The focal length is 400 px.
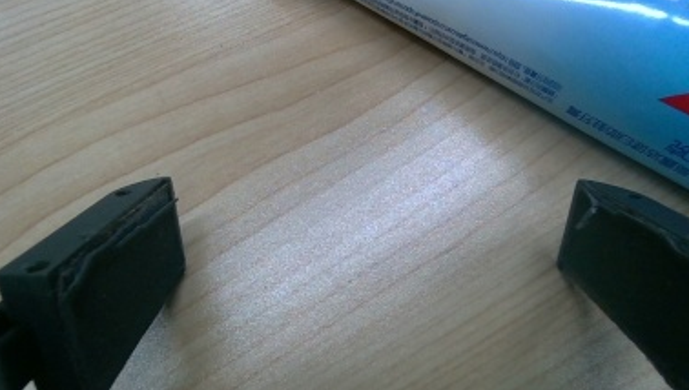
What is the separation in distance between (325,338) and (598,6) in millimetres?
100

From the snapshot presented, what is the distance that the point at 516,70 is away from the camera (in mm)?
105

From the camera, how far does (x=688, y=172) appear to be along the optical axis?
0.304ft

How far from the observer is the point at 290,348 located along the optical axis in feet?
0.298

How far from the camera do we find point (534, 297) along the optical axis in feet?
0.316

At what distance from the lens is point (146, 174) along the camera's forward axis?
0.108 meters

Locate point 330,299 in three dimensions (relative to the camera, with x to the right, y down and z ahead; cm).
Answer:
(-0.3, 2.5, 9.5)

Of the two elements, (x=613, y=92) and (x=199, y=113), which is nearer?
(x=613, y=92)

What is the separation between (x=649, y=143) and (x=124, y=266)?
0.382 feet

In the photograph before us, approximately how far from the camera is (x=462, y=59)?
0.380 feet

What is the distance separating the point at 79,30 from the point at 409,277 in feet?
0.422

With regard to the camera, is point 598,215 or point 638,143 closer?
point 598,215

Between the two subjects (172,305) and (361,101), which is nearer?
(172,305)

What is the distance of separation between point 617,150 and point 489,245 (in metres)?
0.051

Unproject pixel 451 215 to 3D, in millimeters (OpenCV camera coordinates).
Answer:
(28, 6, 104)

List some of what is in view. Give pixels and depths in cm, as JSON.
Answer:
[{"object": "tube", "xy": [587, 44], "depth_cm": 9.3}]

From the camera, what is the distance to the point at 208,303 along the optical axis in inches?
3.72

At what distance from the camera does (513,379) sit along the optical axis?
89mm
